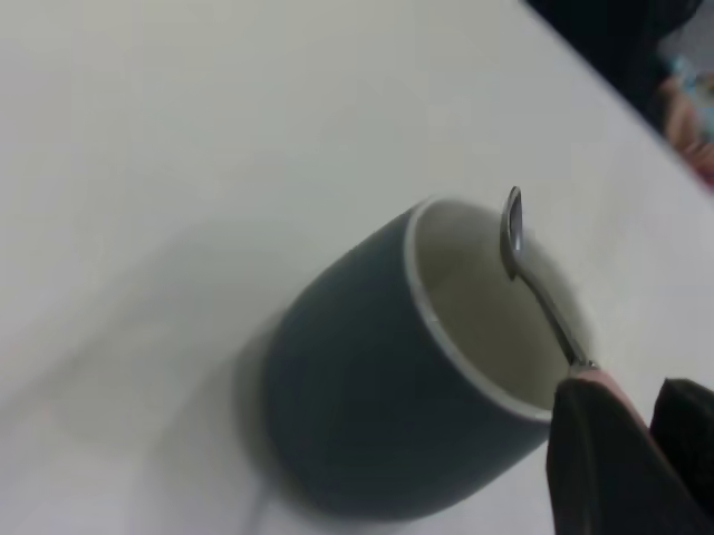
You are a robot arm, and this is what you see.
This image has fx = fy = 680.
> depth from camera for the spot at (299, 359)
0.216 meters
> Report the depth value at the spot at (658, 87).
1.098 meters
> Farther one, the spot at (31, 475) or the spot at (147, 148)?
the spot at (147, 148)
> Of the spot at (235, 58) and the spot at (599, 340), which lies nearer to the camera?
the spot at (235, 58)
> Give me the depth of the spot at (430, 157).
0.405 meters
